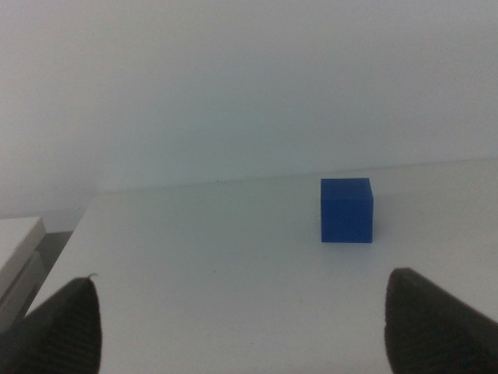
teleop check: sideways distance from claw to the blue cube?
right by 11.8 cm
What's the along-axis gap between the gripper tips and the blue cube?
34.3 cm
